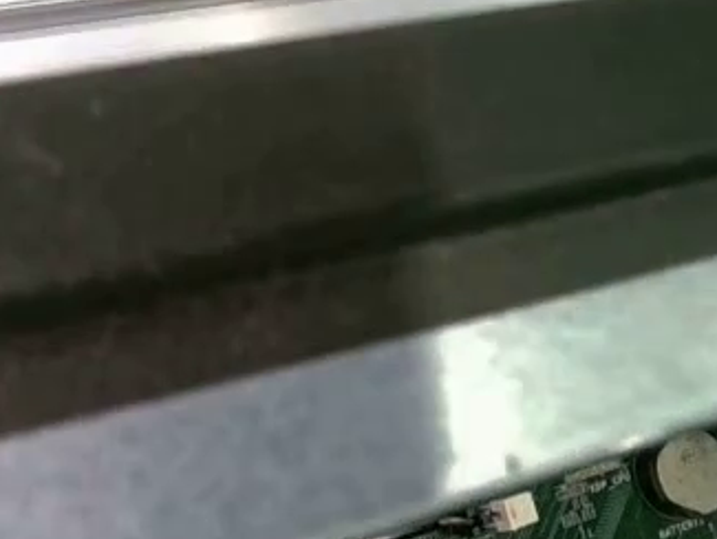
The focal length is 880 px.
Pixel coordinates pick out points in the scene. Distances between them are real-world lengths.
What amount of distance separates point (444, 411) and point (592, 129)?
1.3 centimetres

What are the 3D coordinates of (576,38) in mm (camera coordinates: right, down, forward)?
(8, -9, 37)

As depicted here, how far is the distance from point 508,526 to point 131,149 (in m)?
0.164

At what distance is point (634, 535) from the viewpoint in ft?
0.689

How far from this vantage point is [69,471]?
0.028 metres

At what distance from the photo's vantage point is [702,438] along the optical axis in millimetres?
216

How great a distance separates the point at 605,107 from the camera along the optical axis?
0.037 metres

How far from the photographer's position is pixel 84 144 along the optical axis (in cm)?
2.9

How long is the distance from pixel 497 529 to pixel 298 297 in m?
0.161

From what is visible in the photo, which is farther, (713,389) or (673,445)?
(673,445)

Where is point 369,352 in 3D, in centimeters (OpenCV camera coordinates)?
(0.0, 0.3, 3.2)

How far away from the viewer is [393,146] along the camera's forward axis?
3.3 cm

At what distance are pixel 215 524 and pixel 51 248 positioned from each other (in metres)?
0.011

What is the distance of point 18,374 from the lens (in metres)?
0.028

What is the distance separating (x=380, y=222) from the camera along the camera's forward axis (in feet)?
0.106

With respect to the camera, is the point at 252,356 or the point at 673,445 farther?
the point at 673,445

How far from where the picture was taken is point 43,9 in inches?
8.12

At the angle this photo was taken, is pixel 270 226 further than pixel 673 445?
No

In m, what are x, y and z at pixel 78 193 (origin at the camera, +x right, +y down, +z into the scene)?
(-0.009, -0.003, 0.029)
